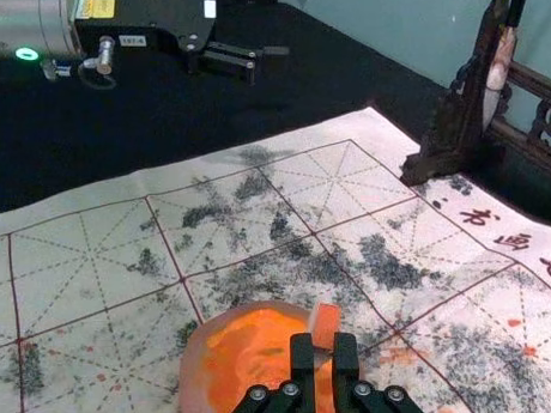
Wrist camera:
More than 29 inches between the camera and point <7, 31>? No.
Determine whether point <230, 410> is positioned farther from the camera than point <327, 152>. No.
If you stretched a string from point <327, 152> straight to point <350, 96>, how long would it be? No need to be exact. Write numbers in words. Five inches.
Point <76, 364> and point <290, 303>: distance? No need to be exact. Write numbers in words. Five inches.
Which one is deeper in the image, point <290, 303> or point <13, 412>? Point <290, 303>.
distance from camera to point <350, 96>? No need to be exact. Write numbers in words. Twenty inches.
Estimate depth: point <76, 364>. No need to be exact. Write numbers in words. Ten inches.
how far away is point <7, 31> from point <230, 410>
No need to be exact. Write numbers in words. Eleven inches.
